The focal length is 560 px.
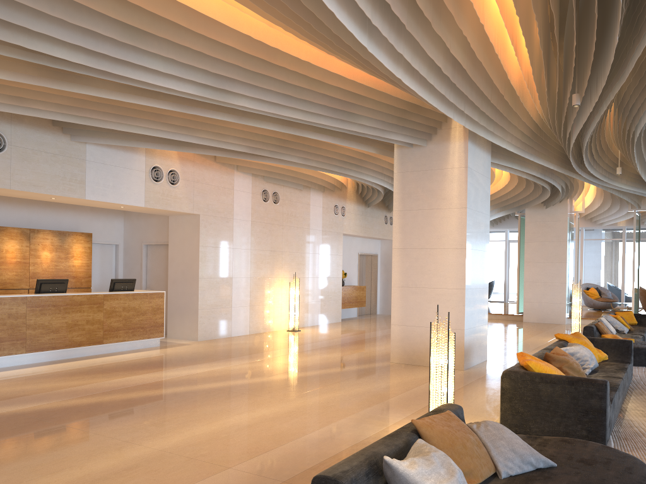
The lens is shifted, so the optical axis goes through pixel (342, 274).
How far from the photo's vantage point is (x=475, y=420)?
5.71m

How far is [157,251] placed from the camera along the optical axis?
1250cm

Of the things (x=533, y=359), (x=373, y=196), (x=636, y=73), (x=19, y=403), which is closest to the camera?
(x=533, y=359)

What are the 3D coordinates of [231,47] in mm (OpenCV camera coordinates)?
(-1208, -2480, 6114)

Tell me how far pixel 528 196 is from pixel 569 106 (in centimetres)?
820

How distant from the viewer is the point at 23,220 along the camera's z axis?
10919mm

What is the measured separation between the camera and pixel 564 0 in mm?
7128

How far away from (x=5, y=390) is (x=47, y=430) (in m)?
2.06

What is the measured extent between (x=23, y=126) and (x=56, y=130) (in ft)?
1.72

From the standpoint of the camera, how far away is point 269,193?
13.4m

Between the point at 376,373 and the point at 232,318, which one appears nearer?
the point at 376,373

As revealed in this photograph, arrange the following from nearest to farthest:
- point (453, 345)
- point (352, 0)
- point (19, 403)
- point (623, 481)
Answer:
point (623, 481)
point (352, 0)
point (453, 345)
point (19, 403)

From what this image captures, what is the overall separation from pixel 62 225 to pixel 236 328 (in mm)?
4184

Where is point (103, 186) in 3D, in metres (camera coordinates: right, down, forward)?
(-4.05, -1.48, 9.48)

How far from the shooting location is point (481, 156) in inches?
361

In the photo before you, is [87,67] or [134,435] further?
[87,67]

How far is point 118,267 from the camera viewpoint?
42.1 feet

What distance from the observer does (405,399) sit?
21.6 feet

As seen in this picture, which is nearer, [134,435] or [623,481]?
[623,481]

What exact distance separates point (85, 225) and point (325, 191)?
6.25 metres

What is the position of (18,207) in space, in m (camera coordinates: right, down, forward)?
(-6.27, -1.29, 10.84)

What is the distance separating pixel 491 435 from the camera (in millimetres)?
3440

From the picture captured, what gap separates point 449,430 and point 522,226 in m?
15.8
